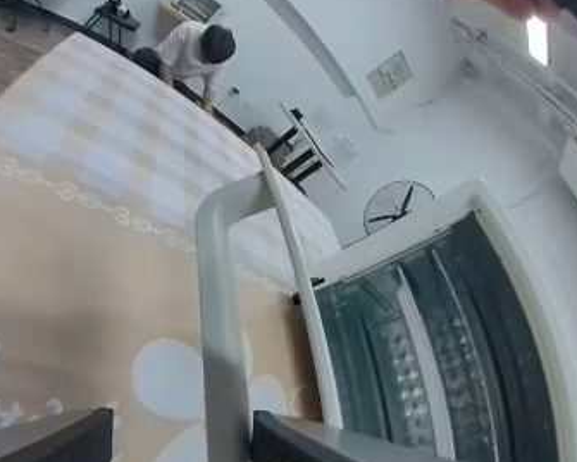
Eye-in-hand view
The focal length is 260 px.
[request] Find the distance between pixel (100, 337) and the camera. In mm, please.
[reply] 121 millimetres
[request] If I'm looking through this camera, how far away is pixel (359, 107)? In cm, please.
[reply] 351.6 centimetres
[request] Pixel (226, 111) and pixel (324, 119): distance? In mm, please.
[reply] 1376 millimetres
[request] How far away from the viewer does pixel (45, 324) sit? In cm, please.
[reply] 9.5 centimetres
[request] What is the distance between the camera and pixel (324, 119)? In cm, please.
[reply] 228.5 centimetres
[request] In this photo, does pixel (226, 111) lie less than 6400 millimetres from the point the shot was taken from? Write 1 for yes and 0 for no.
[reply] 1
